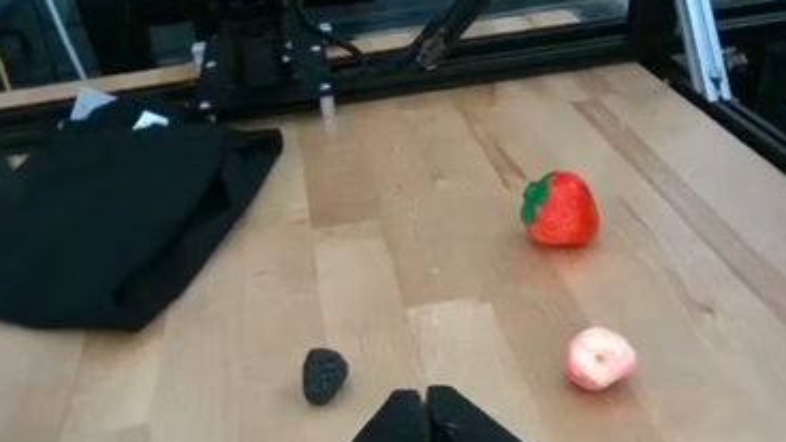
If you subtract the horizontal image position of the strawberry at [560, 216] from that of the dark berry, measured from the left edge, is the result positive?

no

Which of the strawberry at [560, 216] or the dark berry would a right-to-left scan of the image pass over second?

the dark berry

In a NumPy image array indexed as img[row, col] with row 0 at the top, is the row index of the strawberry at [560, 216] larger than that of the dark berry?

no

